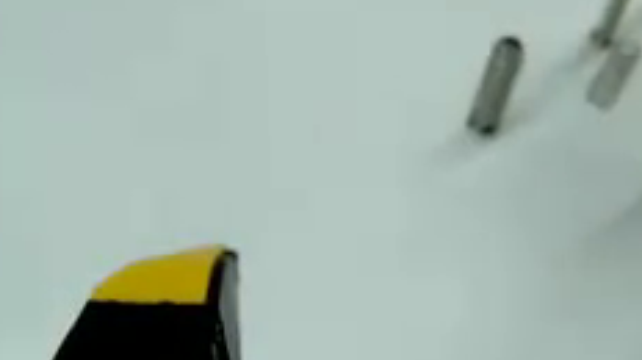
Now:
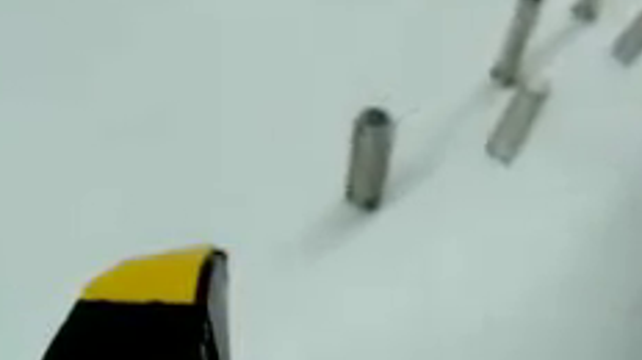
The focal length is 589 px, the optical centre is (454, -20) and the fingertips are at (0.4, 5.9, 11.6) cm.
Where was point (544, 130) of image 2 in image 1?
[634, 87]
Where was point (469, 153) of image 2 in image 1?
[571, 99]
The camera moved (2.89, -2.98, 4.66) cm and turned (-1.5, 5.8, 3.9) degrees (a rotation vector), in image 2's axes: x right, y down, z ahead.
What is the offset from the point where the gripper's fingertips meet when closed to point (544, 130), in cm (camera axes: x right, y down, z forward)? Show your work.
In image 1: (634, 87)
Lens distortion: small
Without the rotation = (634, 87) rotated by (1.5, -5.8, -3.9) degrees = (576, 59)
Disparity in y = 59 - 130 = -71 px
Pixels from centre = 59 - (-20) = 79 px
Depth = (focal length · move down - pixels from centre · move ahead) / disparity = (589 · (-2.98) - 79 · 4.66) / (-71) = (-1755.22 - 368.14) / (-71) = -2123.36 / (-71) = 29.9 cm
Right of the camera ≈ 4.8 cm
Down from the camera ≈ 7.9 cm
From the fingertips = (right, down, depth) - fingertips = (4.8, 7.9, 29.9) - (0.4, 5.9, 11.6) = (4.4, 2.0, 18.3) cm
Would the fingertips close on that exact spot? no
